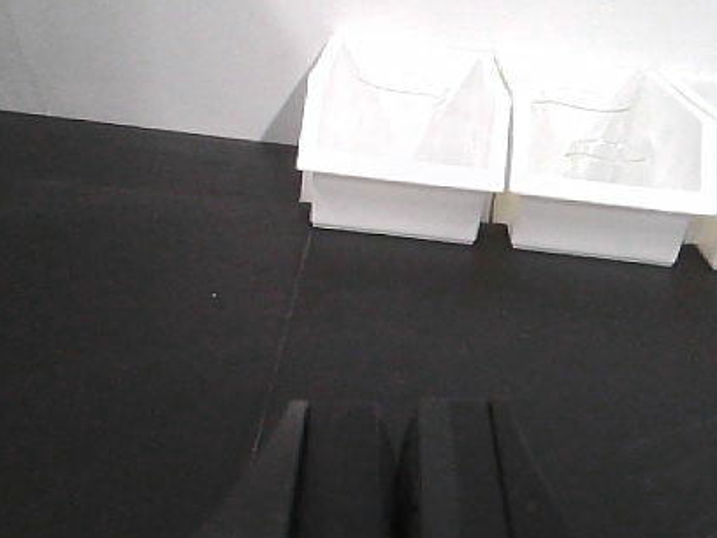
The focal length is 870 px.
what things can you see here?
white plastic bins against a pale wall, a dark surface, and the dark gripper fingers at the bottom.
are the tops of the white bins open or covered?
open at the top
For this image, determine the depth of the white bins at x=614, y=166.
730 mm
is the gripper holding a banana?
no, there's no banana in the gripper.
